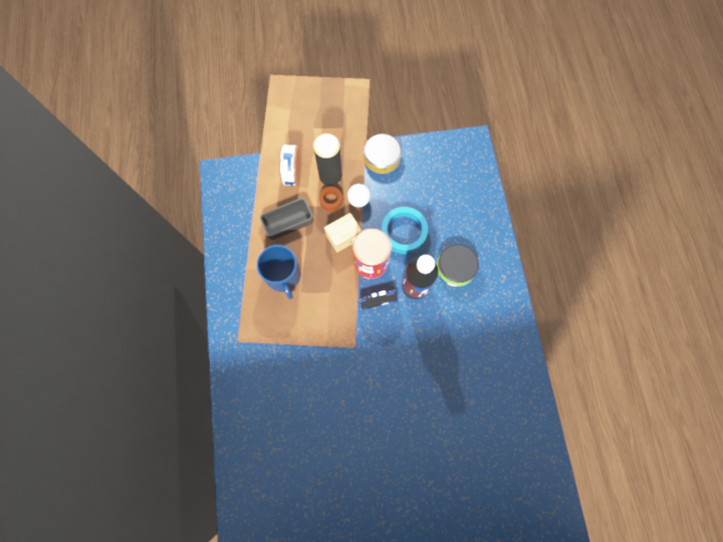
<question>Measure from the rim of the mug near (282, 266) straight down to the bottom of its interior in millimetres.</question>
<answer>Approximately 71 mm.</answer>
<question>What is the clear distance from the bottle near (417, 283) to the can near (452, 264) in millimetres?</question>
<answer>Approximately 24 mm.</answer>
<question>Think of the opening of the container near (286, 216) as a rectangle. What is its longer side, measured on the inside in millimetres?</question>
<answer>Approximately 100 mm.</answer>
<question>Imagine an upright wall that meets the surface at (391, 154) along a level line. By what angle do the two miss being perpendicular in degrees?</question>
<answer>Approximately 0 degrees.</answer>
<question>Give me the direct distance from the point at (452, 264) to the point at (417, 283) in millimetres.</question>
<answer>Approximately 133 mm.</answer>
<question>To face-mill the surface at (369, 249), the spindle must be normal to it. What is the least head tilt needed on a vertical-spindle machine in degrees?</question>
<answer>Approximately 0 degrees.</answer>
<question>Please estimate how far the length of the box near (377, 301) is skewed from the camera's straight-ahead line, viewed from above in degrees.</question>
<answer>Approximately 75 degrees.</answer>
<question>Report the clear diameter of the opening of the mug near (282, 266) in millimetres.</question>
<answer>Approximately 73 mm.</answer>
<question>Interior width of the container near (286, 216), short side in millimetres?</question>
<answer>Approximately 48 mm.</answer>
